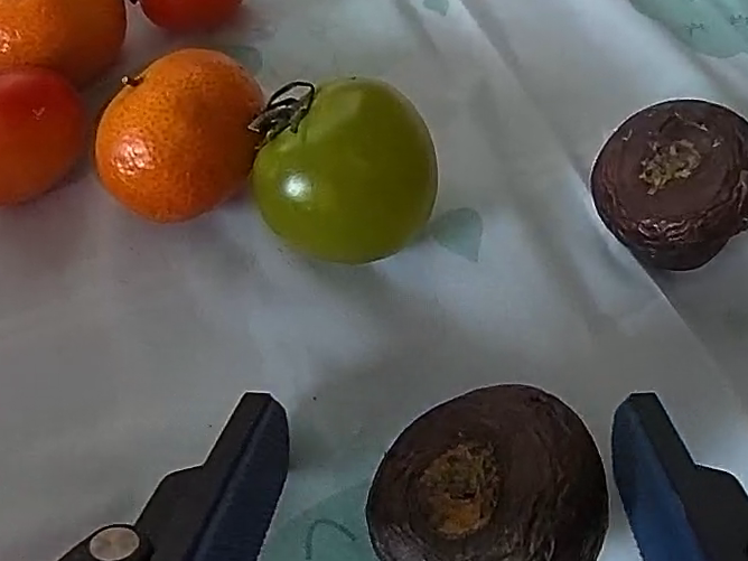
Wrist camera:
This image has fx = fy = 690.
If the image is read out row by row starting from the top, is the green tomato at [348, 169] reached before the dark wrinkled fruit at [486, 513]?
Answer:
yes
If the green tomato at [348, 169] were pulled directly toward the dark wrinkled fruit at [486, 513], would it move to the right or left in the image?
Answer:
right
Suppose the image is a map with north at the top. Is the green tomato at [348, 169] north of the dark wrinkled fruit at [486, 513]?
Answer:
yes
To pan the camera from the green tomato at [348, 169] toward the dark wrinkled fruit at [486, 513], which way should it turn, left or right?
Answer:
right
